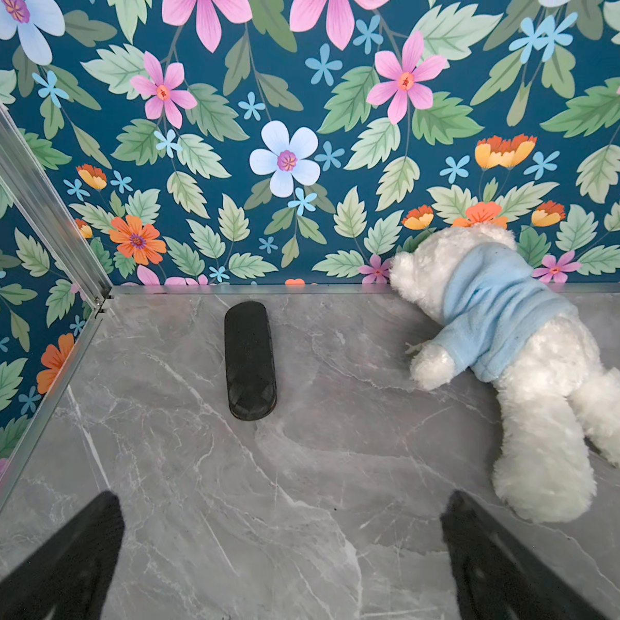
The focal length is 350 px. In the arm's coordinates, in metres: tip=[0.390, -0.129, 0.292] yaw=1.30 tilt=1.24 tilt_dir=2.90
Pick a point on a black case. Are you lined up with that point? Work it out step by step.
Black case: at (249, 359)
Going straight down, the gripper lands at: (313, 616)
Error right in the picture ≈ -0.066 m
Error up in the picture ≈ 0.227 m
Picture right, in the arm's axes = (cos(yaw), sin(yaw)) = (cos(1.30), sin(1.30)) = (0.267, 0.964)
Picture up, in the arm's axes = (-sin(yaw), cos(yaw)) = (-0.964, 0.267)
Move = error right × picture right + error up × picture up = -0.066 × (0.267, 0.964) + 0.227 × (-0.964, 0.267) = (-0.236, -0.003) m
New position = tip + move = (0.390, -0.129) + (-0.236, -0.003) = (0.154, -0.132) m
Distance to move = √((-0.236)² + (-0.003)²) = 0.236 m
Lined up (within 0.02 m)? 0.236 ≥ 0.02, so no
